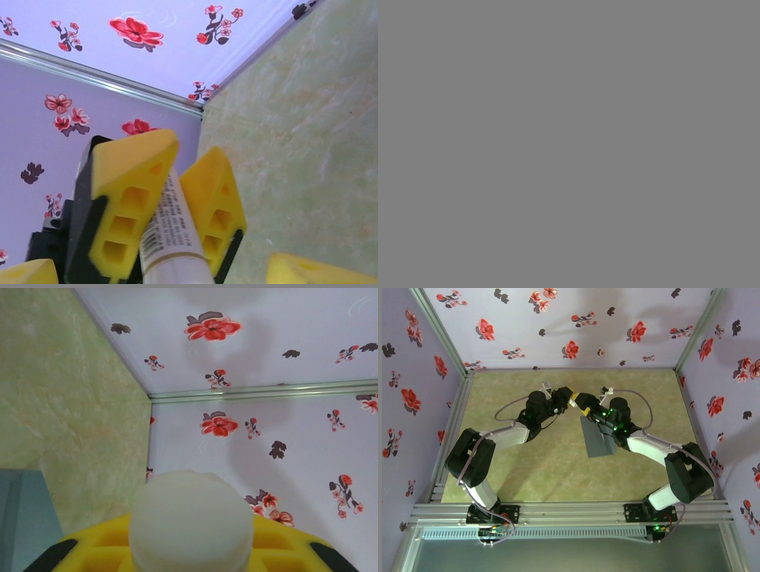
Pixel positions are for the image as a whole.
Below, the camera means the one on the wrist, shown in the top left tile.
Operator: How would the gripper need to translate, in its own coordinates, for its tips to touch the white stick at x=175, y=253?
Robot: Right 0.5 cm, up 0.3 cm, forward 0.4 cm
